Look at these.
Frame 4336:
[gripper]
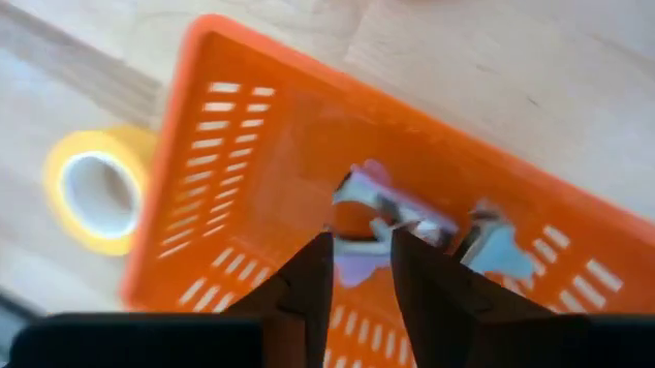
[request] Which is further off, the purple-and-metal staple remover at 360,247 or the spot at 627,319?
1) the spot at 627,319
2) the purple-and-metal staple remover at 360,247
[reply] 2) the purple-and-metal staple remover at 360,247
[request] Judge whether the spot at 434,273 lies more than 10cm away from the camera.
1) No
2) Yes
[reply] 1) No
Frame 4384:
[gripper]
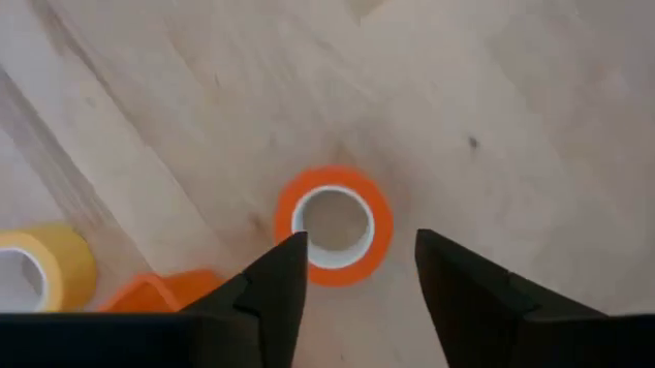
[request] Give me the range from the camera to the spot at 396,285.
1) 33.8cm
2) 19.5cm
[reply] 2) 19.5cm
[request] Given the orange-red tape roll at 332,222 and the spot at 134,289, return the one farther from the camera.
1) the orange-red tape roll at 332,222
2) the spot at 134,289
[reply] 1) the orange-red tape roll at 332,222
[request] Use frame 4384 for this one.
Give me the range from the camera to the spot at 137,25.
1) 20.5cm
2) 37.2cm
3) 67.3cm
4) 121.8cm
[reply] 1) 20.5cm
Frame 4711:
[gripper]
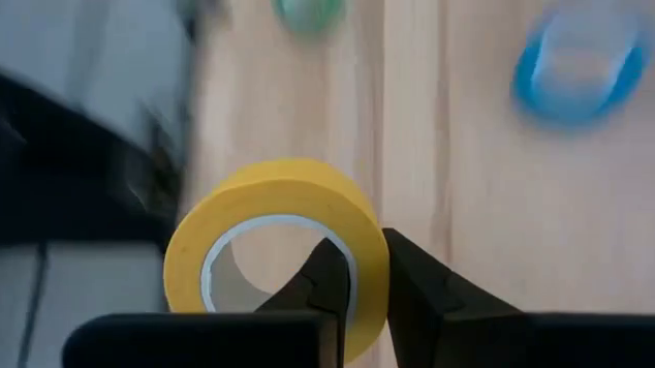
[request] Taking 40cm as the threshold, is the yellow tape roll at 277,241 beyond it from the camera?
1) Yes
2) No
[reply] 2) No
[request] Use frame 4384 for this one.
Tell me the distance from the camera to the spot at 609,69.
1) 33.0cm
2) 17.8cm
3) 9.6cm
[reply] 2) 17.8cm
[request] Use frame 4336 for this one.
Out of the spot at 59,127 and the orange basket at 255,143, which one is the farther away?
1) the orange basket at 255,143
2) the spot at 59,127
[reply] 2) the spot at 59,127
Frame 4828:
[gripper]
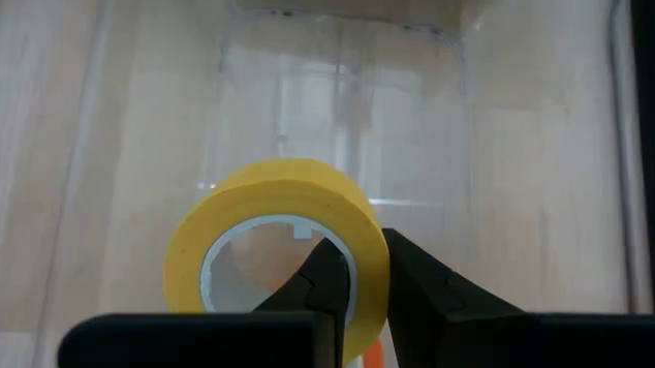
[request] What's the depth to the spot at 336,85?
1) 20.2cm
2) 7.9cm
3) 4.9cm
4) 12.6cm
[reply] 1) 20.2cm
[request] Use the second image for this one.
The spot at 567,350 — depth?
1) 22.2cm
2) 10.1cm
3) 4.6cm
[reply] 3) 4.6cm
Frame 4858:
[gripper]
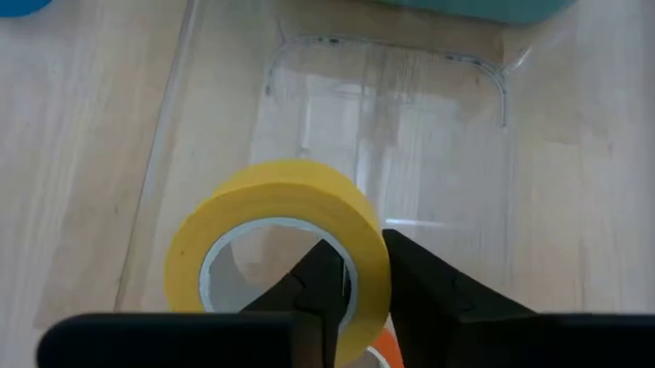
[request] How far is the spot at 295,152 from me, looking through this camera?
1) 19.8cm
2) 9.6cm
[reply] 1) 19.8cm
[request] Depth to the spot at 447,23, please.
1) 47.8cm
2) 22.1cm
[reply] 2) 22.1cm
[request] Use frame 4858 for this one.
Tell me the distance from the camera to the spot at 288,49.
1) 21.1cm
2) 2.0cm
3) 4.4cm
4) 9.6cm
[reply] 1) 21.1cm
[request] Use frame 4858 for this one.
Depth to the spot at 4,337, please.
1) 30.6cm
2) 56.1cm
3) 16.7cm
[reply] 3) 16.7cm
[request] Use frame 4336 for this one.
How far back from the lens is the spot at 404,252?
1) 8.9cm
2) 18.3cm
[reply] 1) 8.9cm
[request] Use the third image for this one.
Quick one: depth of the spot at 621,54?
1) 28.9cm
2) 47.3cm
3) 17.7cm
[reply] 3) 17.7cm
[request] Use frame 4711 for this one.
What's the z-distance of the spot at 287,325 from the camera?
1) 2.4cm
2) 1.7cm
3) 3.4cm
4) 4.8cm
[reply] 3) 3.4cm
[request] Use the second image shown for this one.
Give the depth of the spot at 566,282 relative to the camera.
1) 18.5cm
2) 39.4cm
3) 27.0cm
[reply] 1) 18.5cm
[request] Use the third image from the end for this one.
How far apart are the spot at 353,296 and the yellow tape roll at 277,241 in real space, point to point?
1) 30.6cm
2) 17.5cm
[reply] 2) 17.5cm
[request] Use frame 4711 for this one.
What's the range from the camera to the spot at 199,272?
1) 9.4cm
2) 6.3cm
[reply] 1) 9.4cm
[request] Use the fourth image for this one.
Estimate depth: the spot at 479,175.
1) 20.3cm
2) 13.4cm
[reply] 1) 20.3cm
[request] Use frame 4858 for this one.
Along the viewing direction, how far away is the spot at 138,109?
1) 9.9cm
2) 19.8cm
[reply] 2) 19.8cm
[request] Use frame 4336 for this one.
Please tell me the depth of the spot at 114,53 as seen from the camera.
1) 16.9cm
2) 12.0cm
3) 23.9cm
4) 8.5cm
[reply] 1) 16.9cm
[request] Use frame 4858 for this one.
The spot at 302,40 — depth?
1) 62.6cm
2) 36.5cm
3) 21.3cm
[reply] 3) 21.3cm
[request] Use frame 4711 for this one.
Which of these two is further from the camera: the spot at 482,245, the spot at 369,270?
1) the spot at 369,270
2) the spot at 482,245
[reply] 2) the spot at 482,245
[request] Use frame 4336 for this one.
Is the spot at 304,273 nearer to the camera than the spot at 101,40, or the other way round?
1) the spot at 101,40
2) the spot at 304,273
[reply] 2) the spot at 304,273
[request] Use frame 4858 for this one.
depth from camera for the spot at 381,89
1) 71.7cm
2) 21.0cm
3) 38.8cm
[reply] 2) 21.0cm
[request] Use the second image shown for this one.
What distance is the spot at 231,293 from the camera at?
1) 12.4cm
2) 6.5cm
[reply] 2) 6.5cm
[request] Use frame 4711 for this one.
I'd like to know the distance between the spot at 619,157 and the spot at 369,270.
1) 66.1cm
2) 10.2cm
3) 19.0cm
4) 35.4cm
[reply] 3) 19.0cm
